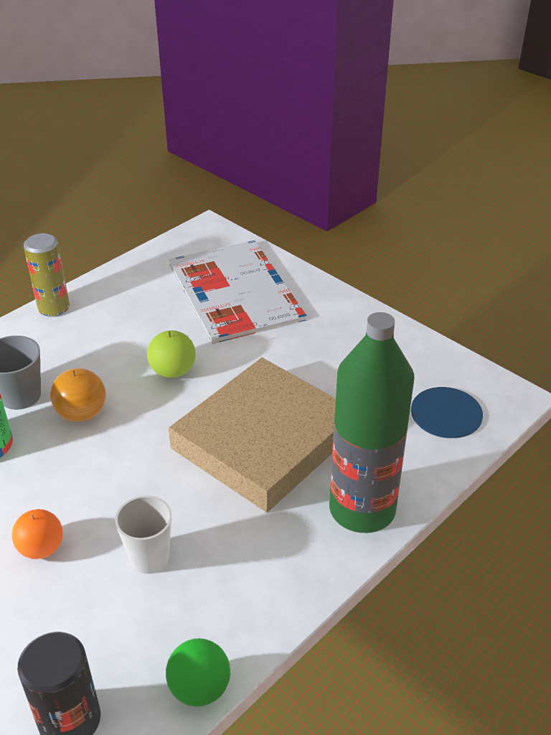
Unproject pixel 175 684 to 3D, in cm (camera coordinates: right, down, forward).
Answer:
(-10.4, 33.0, 92.8)

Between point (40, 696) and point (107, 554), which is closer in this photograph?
point (40, 696)

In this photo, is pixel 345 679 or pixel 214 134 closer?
pixel 345 679

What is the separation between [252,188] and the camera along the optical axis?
3.030 m

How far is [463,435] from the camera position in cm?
126.4

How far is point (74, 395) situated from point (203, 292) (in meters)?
0.352

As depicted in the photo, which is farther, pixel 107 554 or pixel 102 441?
pixel 102 441

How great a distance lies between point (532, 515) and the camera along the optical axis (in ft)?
6.549

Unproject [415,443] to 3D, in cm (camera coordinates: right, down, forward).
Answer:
(19.7, 10.7, 125.8)

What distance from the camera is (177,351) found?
1.318 metres

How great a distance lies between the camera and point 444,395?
1326mm

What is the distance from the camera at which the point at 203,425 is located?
122.5 centimetres

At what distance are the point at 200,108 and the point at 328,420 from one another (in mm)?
2050

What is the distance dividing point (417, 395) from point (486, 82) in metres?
2.784

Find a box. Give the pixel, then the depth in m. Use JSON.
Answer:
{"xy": [259, 433], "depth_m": 1.214}

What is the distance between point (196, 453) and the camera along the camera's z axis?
3.958 ft

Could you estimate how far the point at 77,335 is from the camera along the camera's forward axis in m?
1.439

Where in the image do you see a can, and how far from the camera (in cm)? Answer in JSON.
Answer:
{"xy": [46, 274], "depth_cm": 141.5}

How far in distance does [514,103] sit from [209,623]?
3.069 metres
